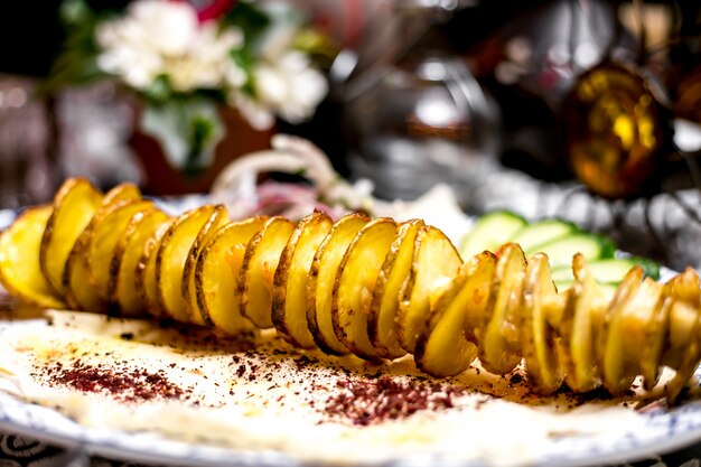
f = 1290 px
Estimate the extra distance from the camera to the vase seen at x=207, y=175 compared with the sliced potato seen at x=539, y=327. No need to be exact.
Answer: That's about 32cm.
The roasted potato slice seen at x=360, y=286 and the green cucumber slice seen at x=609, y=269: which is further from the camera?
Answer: The green cucumber slice is further.
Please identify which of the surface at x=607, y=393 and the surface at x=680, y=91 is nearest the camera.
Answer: Pretty sure it's the surface at x=607, y=393.
